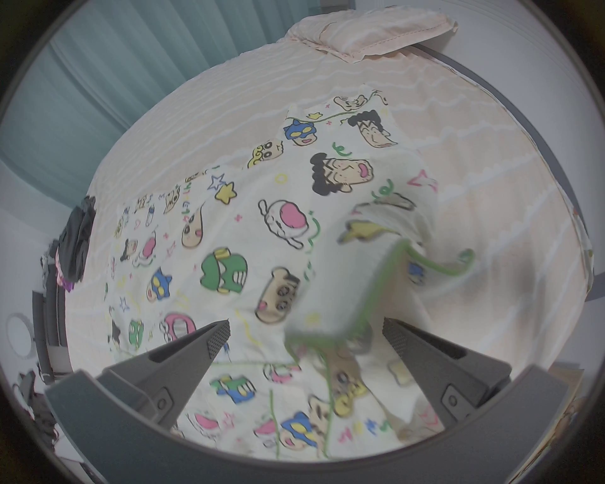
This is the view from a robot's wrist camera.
Ranking the point at [245, 106] and the point at [342, 110] by depth, the farther comes out as the point at [245, 106].
Ranking the point at [371, 203] and the point at [339, 150] by depth, the farther comes out as the point at [339, 150].
Ranking the point at [359, 170] and the point at [370, 114] by depth, the farther comes out as the point at [370, 114].
A string stretched from the point at [196, 239] to the point at [370, 114] would measure twenty-five centimetres.
The point at [196, 239] has a depth from the camera of sixteen centimetres.
The direct distance between the point at [371, 203] and the point at [245, 106] works out to thirty centimetres.
The direct distance between the point at [342, 110] and the point at [359, 170] works out to twelve centimetres.
